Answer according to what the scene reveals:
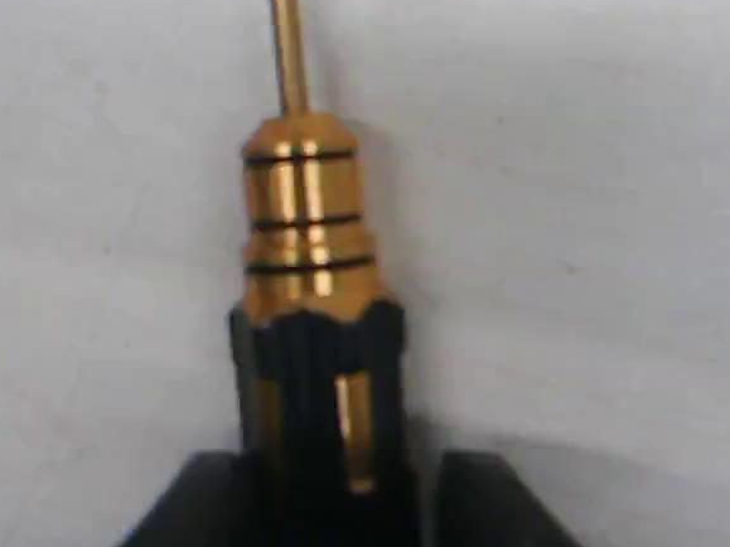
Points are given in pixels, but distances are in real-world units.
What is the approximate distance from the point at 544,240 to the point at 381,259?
1.8 cm

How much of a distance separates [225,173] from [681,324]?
5.2 cm

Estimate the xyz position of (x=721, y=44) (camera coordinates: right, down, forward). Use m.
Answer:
(0.036, -0.023, 0.118)

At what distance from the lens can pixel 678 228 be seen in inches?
4.73

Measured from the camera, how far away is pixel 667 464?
123mm

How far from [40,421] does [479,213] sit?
56 mm

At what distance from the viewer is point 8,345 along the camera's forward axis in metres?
0.128

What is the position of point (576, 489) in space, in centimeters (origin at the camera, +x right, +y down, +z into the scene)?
(2.3, 2.4, 12.5)

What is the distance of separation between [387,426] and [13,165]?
5.2cm

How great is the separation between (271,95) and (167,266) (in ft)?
0.073

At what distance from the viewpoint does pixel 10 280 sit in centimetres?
12.7

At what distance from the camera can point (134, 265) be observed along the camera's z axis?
0.126 meters

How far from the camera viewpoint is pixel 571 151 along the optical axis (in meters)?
0.120

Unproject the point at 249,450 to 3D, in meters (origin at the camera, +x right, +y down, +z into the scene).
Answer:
(-0.012, 0.018, 0.116)

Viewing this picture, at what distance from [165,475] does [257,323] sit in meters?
0.028

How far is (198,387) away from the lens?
0.127m

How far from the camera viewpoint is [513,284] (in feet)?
0.402

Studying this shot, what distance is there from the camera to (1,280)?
0.418 ft
